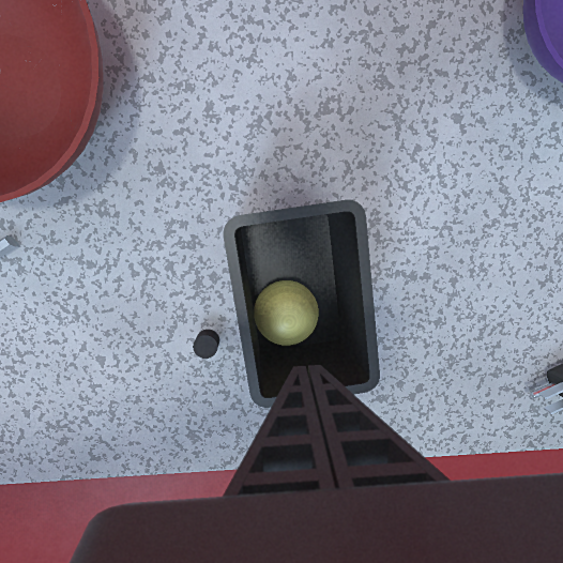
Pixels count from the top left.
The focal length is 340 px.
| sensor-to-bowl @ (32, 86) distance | 195mm |
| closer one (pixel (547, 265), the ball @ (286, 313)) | the ball @ (286, 313) |
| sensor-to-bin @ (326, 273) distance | 229mm |
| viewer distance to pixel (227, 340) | 236mm |
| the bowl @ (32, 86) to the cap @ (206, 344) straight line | 183mm |
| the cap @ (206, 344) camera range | 222mm |
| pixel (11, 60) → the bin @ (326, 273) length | 224mm |
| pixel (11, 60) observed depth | 192mm |
